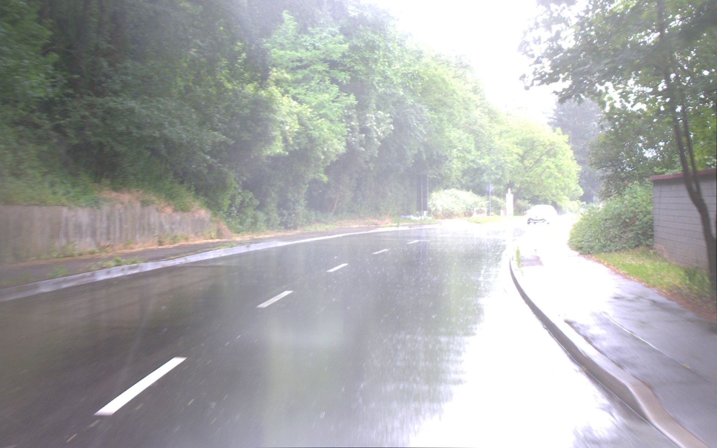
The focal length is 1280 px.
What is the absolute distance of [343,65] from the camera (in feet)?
207

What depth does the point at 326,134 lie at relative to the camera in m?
51.4

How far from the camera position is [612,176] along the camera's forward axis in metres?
40.2

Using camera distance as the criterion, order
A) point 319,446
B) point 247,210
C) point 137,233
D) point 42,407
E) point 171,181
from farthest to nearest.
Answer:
1. point 247,210
2. point 171,181
3. point 137,233
4. point 42,407
5. point 319,446

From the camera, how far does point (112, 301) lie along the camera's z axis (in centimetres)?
3026

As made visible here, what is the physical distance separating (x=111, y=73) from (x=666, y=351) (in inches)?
904

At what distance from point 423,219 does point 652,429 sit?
68.7 m

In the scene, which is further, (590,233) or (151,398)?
(590,233)

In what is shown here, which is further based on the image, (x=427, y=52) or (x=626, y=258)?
(x=427, y=52)

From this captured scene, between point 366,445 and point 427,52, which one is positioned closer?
point 366,445

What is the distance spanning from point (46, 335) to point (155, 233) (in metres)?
7.75

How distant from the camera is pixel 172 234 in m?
35.1

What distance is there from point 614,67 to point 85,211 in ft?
50.8

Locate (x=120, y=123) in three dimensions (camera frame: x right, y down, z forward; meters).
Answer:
(-5.61, -2.28, 30.43)

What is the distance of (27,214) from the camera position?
975 inches

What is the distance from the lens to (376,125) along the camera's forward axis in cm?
6104

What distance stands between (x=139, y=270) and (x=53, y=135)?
7.30 metres

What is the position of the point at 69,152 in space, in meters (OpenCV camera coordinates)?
(-6.67, -1.55, 29.79)

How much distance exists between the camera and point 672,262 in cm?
2528

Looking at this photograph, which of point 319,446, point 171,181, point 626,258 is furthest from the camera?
point 171,181

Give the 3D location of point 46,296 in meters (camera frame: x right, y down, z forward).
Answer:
(-4.55, 1.12, 18.80)

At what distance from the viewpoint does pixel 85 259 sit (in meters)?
26.2

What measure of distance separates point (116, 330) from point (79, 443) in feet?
85.6
